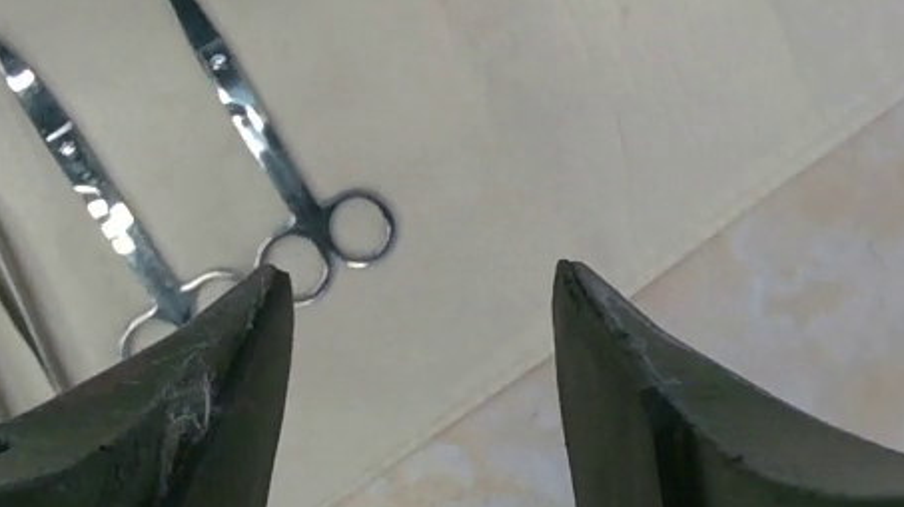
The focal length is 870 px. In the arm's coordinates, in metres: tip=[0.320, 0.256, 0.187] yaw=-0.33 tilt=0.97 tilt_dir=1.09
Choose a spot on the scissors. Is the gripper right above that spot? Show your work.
Scissors: pixel (306, 228)
Spot straight below the gripper: (328, 256)
Offset right in the picture ~ -0.009 m
Offset up in the picture ~ 0.010 m
Picture right, in the arm's axes = (cos(yaw), sin(yaw)) = (cos(-0.33), sin(-0.33)) = (0.946, -0.324)
Picture up, in the arm's axes = (-sin(yaw), cos(yaw)) = (0.324, 0.946)
Move = offset right * picture right + offset up * picture up = -0.009 * (0.946, -0.324) + 0.010 * (0.324, 0.946) = (-0.005, 0.012) m
New position = tip + move = (0.320, 0.256) + (-0.005, 0.012) = (0.315, 0.268) m
Distance to move = sqrt((-0.005)**2 + 0.012**2) = 0.013 m
Lined up (within 0.02 m)? 0.013 < 0.02, so yes
